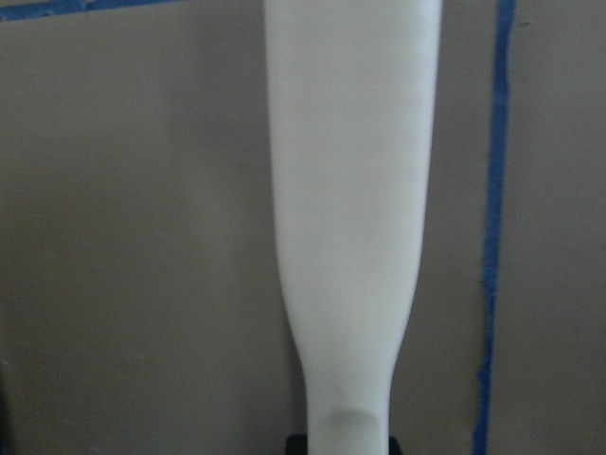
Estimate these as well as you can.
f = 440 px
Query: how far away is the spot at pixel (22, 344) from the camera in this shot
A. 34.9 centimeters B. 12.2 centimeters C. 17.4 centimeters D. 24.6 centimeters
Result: A. 34.9 centimeters
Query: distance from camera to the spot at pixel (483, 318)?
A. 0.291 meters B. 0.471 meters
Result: A. 0.291 meters
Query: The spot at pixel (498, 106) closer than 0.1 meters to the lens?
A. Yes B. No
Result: B. No
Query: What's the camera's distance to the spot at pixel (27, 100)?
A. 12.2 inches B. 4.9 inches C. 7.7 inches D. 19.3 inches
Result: A. 12.2 inches
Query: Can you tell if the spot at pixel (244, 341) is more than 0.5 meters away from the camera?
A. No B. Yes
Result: A. No
